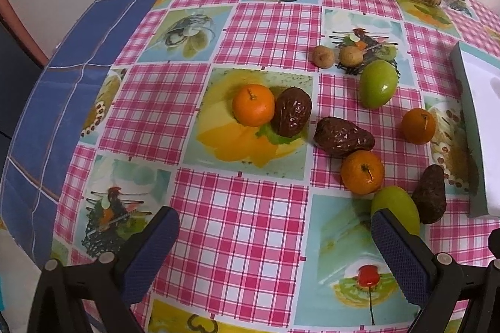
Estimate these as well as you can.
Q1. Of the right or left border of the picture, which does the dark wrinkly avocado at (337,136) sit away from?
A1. Left

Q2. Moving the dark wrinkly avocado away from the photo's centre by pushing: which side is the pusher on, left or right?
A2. Left

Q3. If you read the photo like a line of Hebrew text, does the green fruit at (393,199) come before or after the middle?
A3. Before

